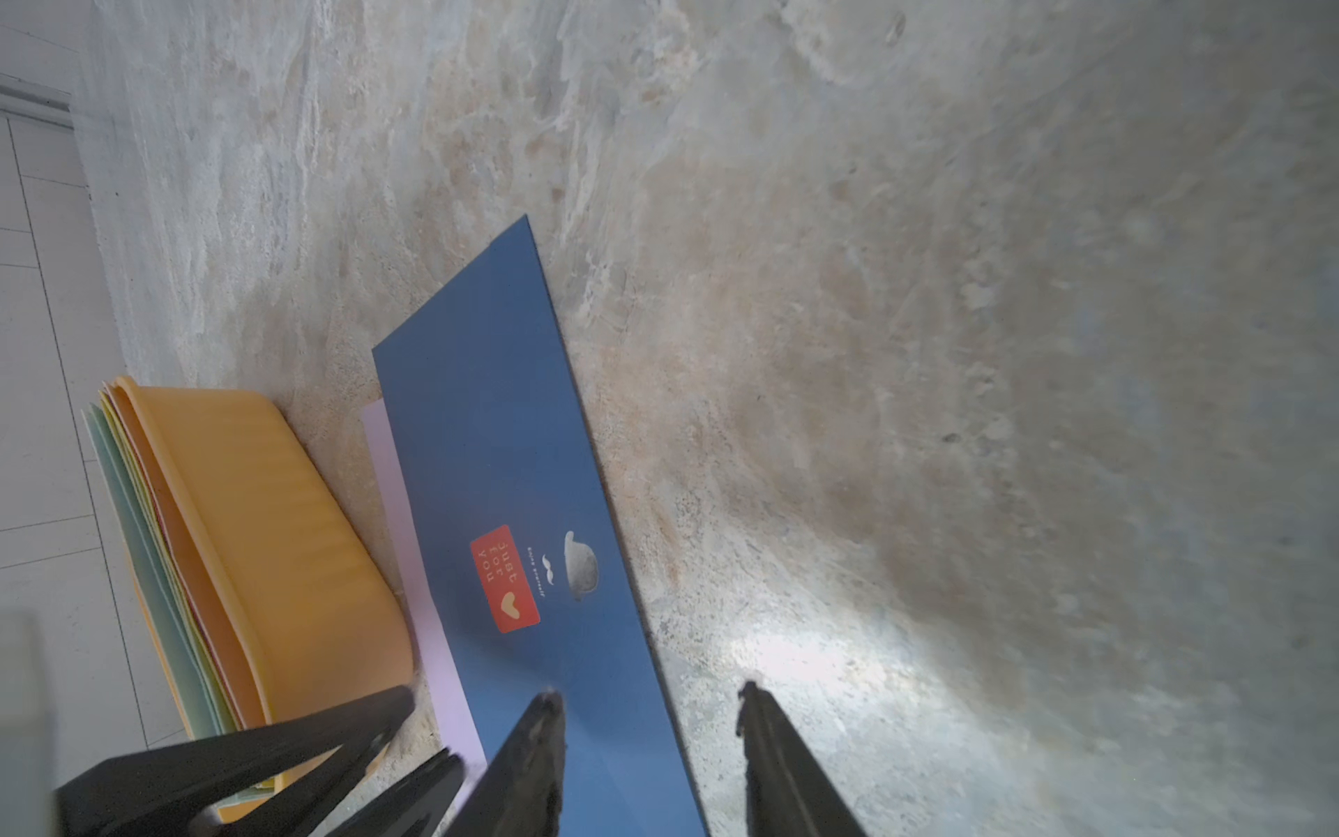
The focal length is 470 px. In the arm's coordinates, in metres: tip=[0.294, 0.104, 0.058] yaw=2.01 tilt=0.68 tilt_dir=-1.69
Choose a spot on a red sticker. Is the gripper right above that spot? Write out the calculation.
Red sticker: at (499, 568)
Going straight down, the gripper lands at: (747, 613)
Gap right in the picture ~ -0.108 m
Gap up in the picture ~ -0.012 m (as if seen from straight overhead; perspective puts the point's pixel above the landing spot)
Picture right, in the arm's axes = (cos(yaw), sin(yaw)) = (cos(2.01), sin(2.01)) = (-0.425, 0.905)
Picture up, in the arm's axes = (-sin(yaw), cos(yaw)) = (-0.905, -0.425)
Move = gap right * picture right + gap up * picture up = -0.108 * (-0.425, 0.905) + (-0.012) * (-0.905, -0.425) = (0.057, -0.093) m
Goal = tip + move = (0.294, 0.104) + (0.057, -0.093) = (0.351, 0.011) m
Length of the move = sqrt(0.057**2 + (-0.093)**2) = 0.109 m
Lined up (within 0.02 m)? 0.109 >= 0.02, so no
